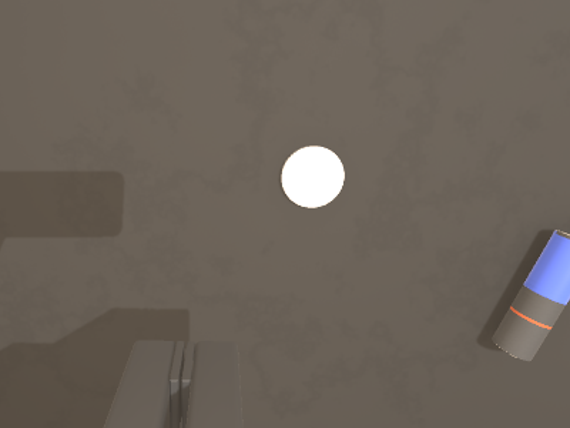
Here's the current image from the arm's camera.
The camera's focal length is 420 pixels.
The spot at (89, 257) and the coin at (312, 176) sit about 94 millimetres from each other.
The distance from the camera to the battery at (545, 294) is 173 millimetres.
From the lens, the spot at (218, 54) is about 145 millimetres away.
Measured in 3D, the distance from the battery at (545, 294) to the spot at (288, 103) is 118 millimetres.
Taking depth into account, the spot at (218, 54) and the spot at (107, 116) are 46 millimetres apart.
